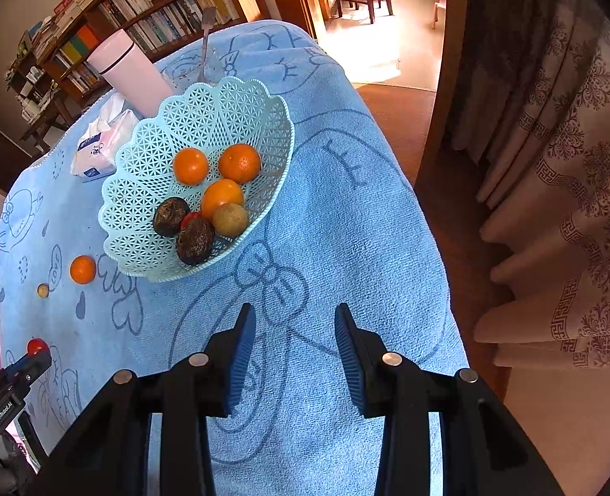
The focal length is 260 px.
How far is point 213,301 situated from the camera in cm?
21.2

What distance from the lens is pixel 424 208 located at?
890 mm

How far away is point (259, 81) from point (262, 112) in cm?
3.2

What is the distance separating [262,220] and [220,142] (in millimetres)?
118

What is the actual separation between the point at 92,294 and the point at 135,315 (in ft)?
0.322

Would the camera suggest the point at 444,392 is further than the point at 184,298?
No

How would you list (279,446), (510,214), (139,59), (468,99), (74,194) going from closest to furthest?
(279,446) < (139,59) < (74,194) < (510,214) < (468,99)

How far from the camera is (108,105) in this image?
0.264m

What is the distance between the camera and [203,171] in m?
0.234

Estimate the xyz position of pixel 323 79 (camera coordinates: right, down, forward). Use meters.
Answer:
(0.022, -0.185, 0.242)

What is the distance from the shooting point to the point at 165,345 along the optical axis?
0.684ft

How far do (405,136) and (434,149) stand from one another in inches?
19.07

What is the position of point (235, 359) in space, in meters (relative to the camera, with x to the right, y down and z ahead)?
(-0.024, 0.039, 0.082)

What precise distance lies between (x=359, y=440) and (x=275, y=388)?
0.075 m

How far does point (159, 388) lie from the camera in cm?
6.6

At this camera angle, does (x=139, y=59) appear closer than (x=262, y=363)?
No

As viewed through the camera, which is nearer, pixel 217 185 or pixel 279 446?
pixel 279 446

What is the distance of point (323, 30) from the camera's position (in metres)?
1.089

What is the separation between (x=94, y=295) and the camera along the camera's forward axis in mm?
246

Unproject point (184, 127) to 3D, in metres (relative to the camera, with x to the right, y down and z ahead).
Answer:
(-0.140, -0.141, 0.257)

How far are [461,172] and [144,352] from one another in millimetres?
1135

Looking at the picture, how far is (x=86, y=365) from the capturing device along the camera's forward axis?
0.218 metres

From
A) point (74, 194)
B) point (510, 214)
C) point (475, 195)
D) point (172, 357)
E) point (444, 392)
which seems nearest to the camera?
point (444, 392)
